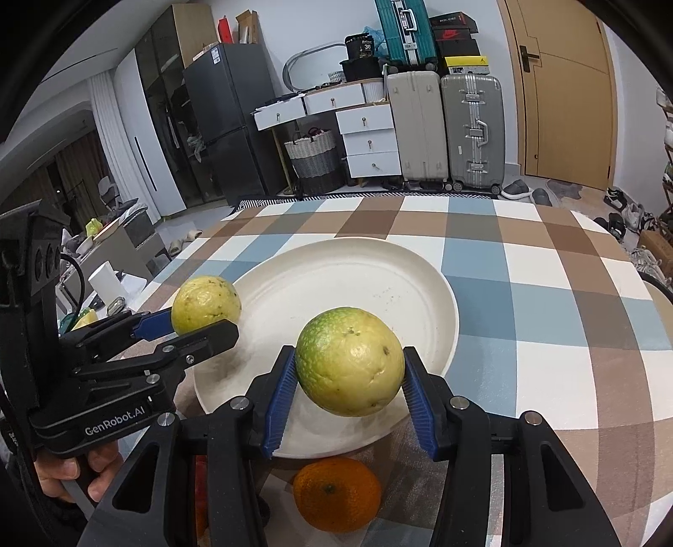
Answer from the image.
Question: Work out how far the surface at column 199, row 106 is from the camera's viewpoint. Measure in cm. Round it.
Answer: 135cm

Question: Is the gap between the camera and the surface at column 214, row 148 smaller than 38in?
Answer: no

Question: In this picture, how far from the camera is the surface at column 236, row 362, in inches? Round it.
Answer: 7in

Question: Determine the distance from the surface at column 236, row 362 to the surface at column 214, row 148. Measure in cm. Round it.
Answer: 211cm

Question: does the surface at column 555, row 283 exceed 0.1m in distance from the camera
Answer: yes

